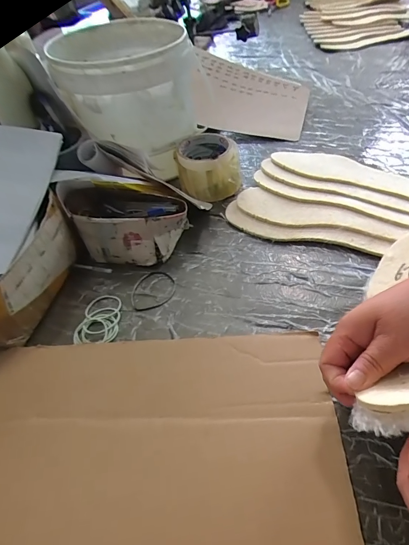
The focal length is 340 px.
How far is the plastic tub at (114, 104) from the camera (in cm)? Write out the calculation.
Opposite edges: (164, 19), (164, 180)
Physical span ≈ 25.6 cm
Span in the image = 180 − 19 = 161 px
Distance from the camera = focal length × physical span / span in the image = 340 × 25.6 / 161 = 54.1 cm
